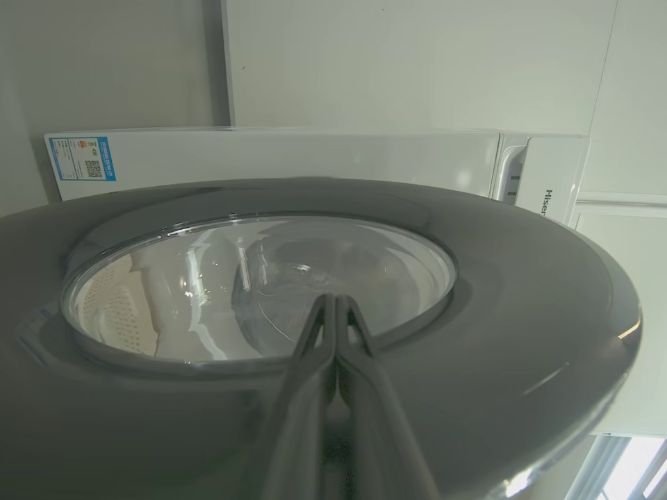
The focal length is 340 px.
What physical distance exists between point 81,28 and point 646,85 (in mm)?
1231

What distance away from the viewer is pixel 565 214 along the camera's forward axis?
47.7 cm

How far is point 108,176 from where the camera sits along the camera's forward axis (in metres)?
0.535

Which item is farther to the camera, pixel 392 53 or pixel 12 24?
pixel 392 53

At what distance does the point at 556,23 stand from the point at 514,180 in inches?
25.46

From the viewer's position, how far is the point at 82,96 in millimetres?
552

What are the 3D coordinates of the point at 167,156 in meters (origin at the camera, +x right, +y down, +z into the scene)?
(-0.252, -0.142, 0.515)

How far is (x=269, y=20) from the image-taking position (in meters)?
0.915

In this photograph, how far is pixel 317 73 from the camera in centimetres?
93.7

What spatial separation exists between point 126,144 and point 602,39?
1.065 meters

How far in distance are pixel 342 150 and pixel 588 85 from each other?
2.575 ft

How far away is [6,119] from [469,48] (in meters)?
0.947

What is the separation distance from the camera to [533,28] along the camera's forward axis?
82.6cm

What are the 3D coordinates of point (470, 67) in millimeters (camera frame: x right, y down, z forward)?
(349, -466, 877)

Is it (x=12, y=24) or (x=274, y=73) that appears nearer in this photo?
(x=12, y=24)

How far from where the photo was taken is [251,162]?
1.644 feet

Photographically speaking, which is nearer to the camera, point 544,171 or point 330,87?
point 544,171

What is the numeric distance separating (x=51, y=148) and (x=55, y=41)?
171 mm

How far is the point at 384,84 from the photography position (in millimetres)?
920

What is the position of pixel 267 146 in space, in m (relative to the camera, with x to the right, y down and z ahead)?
(-0.095, -0.148, 0.490)

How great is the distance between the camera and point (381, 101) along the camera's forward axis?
934mm
